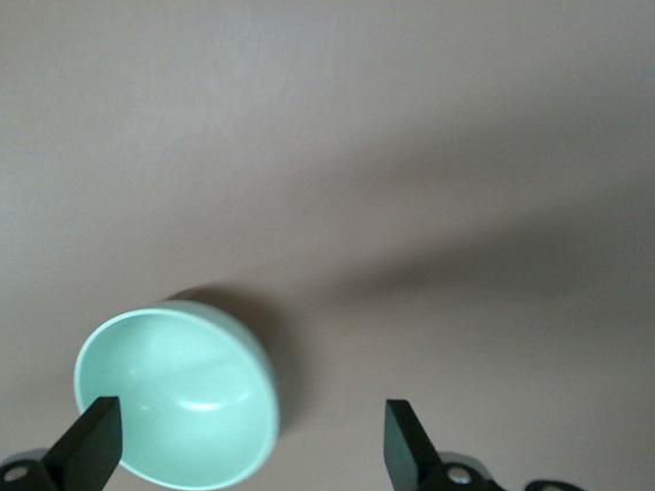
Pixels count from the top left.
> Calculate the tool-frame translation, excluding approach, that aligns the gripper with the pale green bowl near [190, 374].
2.2 in left, then 1.8 in down.
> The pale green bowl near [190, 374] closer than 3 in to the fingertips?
No.
